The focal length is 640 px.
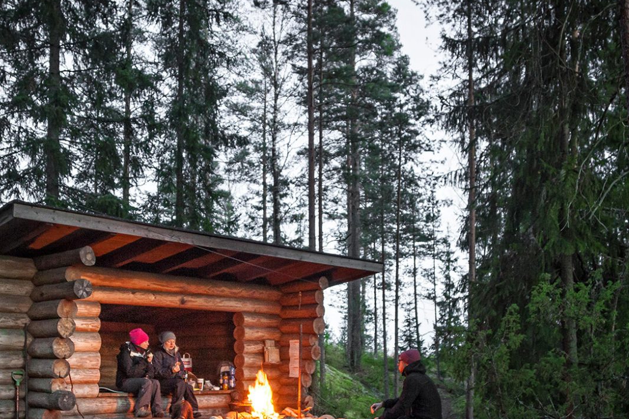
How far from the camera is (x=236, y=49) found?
21.9 metres

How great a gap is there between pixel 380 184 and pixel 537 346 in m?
19.0

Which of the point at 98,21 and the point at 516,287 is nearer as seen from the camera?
the point at 516,287

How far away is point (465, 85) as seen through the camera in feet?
55.5

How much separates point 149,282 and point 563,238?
235 inches

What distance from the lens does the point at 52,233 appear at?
8019mm

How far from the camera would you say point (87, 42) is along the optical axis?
45.2 ft

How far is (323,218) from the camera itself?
25.6 m

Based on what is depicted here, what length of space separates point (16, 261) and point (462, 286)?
269 inches

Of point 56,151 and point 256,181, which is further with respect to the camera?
point 256,181

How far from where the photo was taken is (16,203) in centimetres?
716

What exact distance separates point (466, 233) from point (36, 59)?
10.6 metres

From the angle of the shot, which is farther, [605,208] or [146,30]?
[146,30]

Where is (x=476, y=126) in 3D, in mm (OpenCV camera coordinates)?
(3005, -1526, 12299)

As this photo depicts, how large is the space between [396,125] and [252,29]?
6.23m

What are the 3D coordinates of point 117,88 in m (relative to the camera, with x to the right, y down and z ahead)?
(-5.44, -3.34, 17.45)

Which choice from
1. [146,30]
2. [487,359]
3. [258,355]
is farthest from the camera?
[146,30]

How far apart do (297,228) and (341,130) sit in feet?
43.0

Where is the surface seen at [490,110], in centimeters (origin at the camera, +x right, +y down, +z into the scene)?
(257, -144, 969)

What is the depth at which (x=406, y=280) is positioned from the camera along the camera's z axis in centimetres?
3312

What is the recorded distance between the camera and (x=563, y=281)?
8.99m

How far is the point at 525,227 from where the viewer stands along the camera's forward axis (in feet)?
31.1

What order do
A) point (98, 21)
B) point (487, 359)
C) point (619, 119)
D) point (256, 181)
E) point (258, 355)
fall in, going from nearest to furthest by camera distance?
point (487, 359), point (619, 119), point (258, 355), point (98, 21), point (256, 181)
